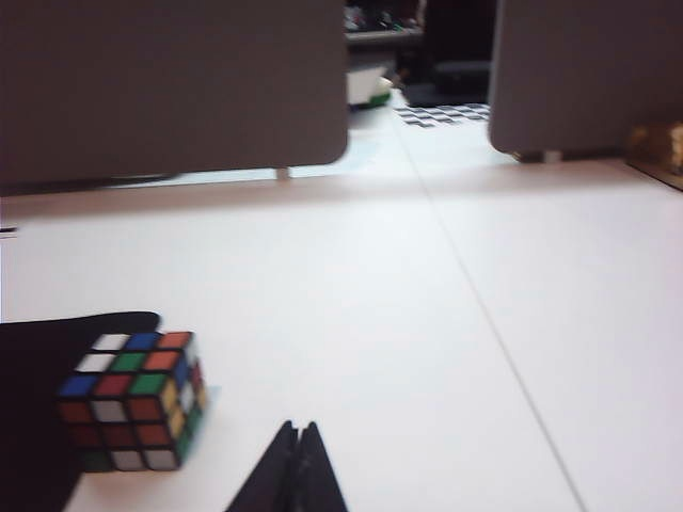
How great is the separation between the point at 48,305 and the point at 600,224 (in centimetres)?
56.7

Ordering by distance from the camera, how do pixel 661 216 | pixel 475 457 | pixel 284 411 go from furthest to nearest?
1. pixel 661 216
2. pixel 284 411
3. pixel 475 457

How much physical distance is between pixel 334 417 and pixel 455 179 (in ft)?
1.532

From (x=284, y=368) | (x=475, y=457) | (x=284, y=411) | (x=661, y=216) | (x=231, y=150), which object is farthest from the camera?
(x=231, y=150)

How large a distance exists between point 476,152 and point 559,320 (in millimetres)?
475

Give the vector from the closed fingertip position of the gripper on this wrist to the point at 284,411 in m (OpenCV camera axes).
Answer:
(-0.032, 0.065, 0.220)

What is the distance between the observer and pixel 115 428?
0.869 feet

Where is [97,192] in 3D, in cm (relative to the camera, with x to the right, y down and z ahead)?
(-36.7, -9.1, 71.6)

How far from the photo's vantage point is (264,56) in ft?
2.065

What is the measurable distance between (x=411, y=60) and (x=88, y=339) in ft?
12.084

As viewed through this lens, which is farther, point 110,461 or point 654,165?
point 654,165

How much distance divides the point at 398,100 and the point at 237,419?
1.056m

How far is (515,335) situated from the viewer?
373mm

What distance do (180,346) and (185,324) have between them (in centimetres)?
12.5

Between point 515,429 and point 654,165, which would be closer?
point 515,429

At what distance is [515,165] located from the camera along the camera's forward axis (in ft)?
2.407

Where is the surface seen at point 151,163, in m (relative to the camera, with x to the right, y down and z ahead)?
(-0.282, -0.130, 0.698)

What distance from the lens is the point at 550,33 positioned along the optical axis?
0.637 meters

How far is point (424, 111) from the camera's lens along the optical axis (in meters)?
1.099

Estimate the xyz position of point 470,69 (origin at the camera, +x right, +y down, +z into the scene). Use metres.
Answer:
(0.295, -0.446, 1.175)

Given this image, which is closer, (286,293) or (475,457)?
(475,457)

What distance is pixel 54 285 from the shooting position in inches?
18.87

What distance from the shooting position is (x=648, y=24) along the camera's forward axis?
631 mm

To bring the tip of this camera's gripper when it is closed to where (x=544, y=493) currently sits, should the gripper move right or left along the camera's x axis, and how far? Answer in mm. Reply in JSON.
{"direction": "right", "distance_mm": 112}

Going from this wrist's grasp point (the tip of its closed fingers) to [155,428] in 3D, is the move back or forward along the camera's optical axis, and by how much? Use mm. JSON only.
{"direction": "forward", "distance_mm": 169}

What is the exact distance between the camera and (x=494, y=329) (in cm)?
38.1

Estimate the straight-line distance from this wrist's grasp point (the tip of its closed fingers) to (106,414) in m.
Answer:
0.209
